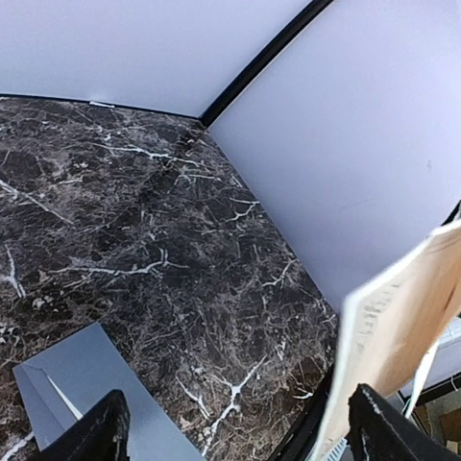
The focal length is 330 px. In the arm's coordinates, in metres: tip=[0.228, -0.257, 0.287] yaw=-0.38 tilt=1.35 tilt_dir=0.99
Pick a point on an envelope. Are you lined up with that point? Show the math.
Envelope: pixel (64, 379)
Going straight down, the gripper lands at: (50, 455)
Gap right in the image: about -0.006 m, ignoring height (the point only appears right of the landing spot because of the viewpoint)
Gap up in the image: about 0.084 m
Image right, in the arm's axes = (cos(yaw), sin(yaw)) = (cos(-0.38), sin(-0.38)) = (0.929, -0.371)
Image up, in the arm's axes = (-sin(yaw), cos(yaw)) = (0.371, 0.929)
Move = gap right * image right + gap up * image up = -0.006 * (0.929, -0.371) + 0.084 * (0.371, 0.929) = (0.026, 0.080) m
Target = tip + move = (0.228, -0.257) + (0.026, 0.080) = (0.254, -0.177) m
Distance to move = sqrt(0.026^2 + 0.080^2) = 0.084 m
Lined up (within 0.02 m)? 0.084 >= 0.02, so no
